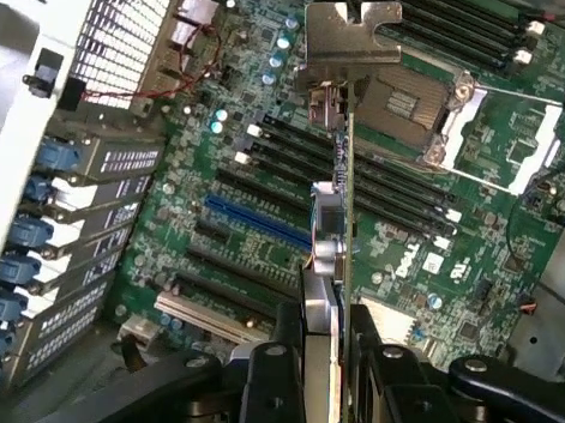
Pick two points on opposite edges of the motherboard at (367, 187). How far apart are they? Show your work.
True size ≈ 29.7 cm
Edge pixels: (158, 99), (546, 263)
Size in pixels = sqrt((546 - 158)^2 + (263 - 99)^2) = 421 px
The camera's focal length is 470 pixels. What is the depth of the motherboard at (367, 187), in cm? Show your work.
Depth = focal length * true size / size in pixels = 470 * 29.7 / 421 = 33.2 cm
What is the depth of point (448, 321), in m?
0.34
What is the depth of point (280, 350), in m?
0.11
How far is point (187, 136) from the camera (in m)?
0.34
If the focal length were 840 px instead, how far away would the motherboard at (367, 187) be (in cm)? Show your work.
Depth = focal length * true size / size in pixels = 840 * 29.7 / 421 = 59.3 cm
